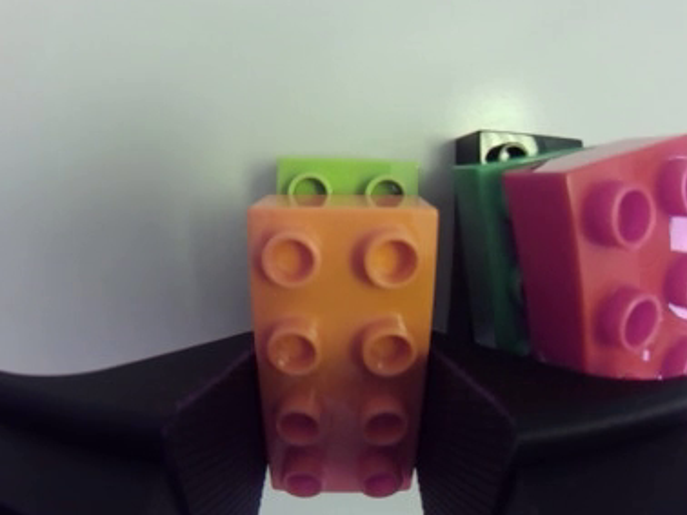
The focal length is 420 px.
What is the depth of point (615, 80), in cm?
11.2
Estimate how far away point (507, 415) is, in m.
0.04
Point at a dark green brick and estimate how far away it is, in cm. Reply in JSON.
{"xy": [482, 264], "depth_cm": 7.9}
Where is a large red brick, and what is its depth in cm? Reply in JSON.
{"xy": [609, 264], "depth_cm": 5.1}
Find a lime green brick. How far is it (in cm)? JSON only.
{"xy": [349, 182], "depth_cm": 9.2}
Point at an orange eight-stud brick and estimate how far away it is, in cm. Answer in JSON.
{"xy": [335, 346], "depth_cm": 7.7}
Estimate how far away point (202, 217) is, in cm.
11.0
